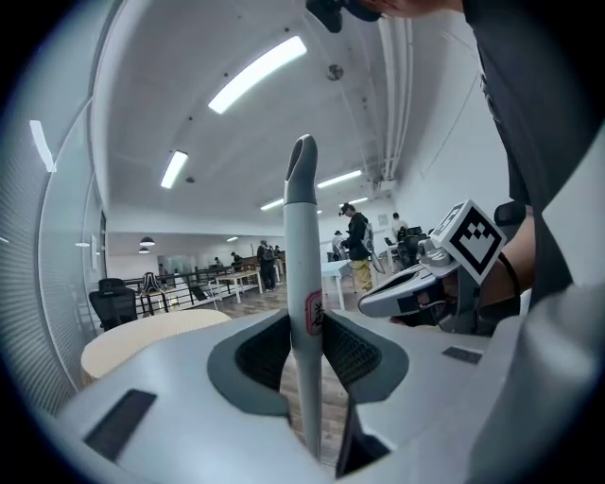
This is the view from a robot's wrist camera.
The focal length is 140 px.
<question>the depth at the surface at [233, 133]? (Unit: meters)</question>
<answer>2.30 m</answer>
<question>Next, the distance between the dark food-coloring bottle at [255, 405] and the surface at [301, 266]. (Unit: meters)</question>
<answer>I don't see a dark food-coloring bottle.</answer>
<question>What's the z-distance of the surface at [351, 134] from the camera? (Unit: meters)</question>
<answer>2.91 m</answer>
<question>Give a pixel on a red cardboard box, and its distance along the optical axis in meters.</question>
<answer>I can't answer that: there isn't a red cardboard box in the photo.</answer>
